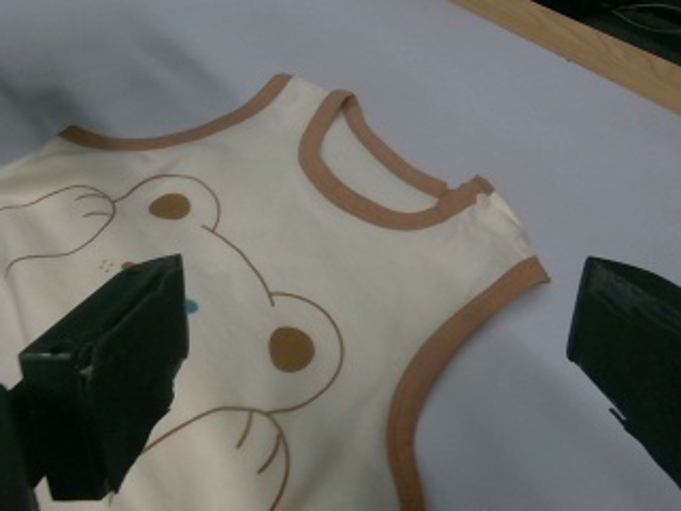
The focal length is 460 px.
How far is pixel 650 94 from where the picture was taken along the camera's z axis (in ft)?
1.17

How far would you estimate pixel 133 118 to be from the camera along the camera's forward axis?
0.30 meters

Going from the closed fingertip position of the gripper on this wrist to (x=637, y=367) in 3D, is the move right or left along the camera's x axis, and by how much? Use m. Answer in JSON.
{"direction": "right", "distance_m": 0.042}

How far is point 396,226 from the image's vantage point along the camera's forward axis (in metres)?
0.24

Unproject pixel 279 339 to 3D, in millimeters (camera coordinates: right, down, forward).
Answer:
(-27, 37, 204)

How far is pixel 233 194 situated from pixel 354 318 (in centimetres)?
10.2

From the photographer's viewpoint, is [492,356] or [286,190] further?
[286,190]

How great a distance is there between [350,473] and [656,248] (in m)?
0.19

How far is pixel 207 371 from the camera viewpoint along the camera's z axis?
19.5 centimetres

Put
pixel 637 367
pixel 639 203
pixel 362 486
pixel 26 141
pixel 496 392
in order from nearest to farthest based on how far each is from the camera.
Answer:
1. pixel 637 367
2. pixel 362 486
3. pixel 496 392
4. pixel 639 203
5. pixel 26 141

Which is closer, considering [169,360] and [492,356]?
[169,360]

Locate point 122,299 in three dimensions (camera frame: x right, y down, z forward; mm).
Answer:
(-34, 7, 72)

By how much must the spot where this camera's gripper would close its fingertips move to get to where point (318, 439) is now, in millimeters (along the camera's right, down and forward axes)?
(-15, 65, 67)

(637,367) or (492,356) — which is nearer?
(637,367)

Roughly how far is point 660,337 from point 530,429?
0.418 feet

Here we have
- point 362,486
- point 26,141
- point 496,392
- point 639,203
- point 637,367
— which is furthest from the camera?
point 26,141

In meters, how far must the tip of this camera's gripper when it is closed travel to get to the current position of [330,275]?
0.11

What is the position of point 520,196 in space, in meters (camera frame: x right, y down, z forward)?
(0.100, -0.033, 0.259)

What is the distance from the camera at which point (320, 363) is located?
0.20 meters

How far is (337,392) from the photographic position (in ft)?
0.62

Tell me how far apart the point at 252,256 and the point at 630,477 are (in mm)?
183

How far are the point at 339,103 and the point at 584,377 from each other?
0.21 m

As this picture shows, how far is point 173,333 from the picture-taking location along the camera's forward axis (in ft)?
0.27

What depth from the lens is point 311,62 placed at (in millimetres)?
339

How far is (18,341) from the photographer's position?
0.20 meters

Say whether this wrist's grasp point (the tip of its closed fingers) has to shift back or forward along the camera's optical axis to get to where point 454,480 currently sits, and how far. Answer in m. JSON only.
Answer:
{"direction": "forward", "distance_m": 0.060}

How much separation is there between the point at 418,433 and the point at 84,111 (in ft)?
0.94
